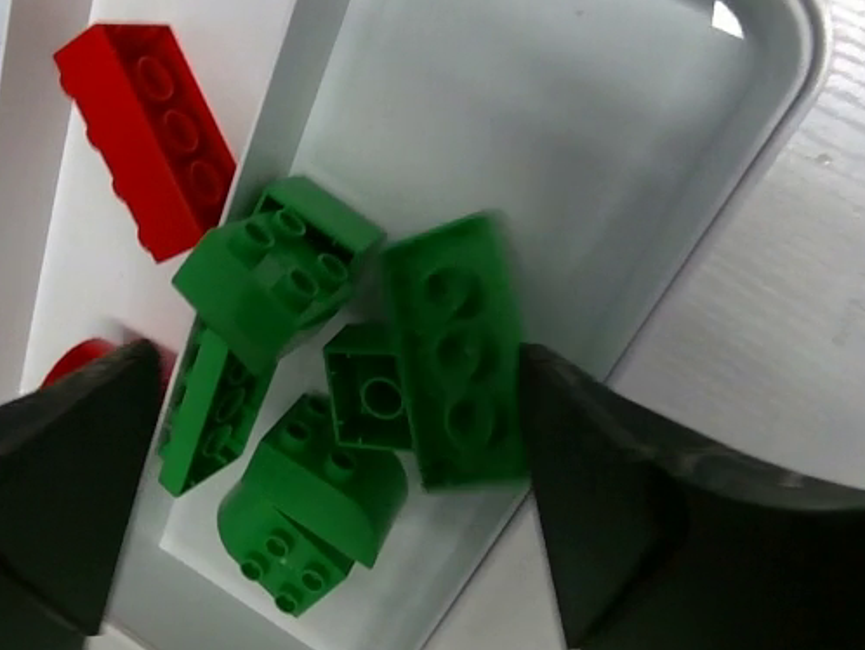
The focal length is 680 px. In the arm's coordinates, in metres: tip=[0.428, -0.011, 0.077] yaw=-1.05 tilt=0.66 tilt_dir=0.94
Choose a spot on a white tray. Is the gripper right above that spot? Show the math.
White tray: at (782, 4)
Going straight down, the gripper lands at: (406, 281)
Offset right in the image ≈ 0.080 m
Offset up in the image ≈ 0.072 m
Image right, in the arm's axes = (cos(yaw), sin(yaw)) = (cos(-1.05), sin(-1.05)) = (0.498, -0.867)
Image up, in the arm's axes = (-sin(yaw), cos(yaw)) = (0.867, 0.498)
Move = offset right × image right + offset up × image up = 0.080 × (0.498, -0.867) + 0.072 × (0.867, 0.498) = (0.102, -0.034) m
Goal = tip + move = (0.428, -0.011) + (0.102, -0.034) = (0.530, -0.045) m
Distance to move = √(0.102² + (-0.034)²) = 0.108 m
Lined up (within 0.02 m)? 0.108 ≥ 0.02, so no
